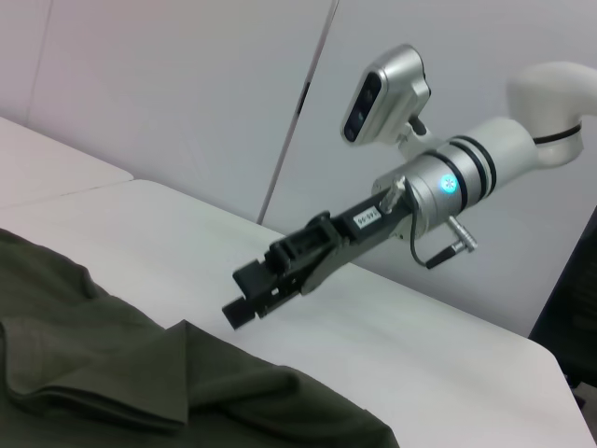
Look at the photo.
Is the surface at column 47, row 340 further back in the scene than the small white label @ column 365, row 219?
no
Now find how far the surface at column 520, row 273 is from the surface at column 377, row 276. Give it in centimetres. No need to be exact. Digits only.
18
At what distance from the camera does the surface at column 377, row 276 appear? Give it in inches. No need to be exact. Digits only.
29
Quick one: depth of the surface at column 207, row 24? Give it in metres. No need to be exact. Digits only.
0.75
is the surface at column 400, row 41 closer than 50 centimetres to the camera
no
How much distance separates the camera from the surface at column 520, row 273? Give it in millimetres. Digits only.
727
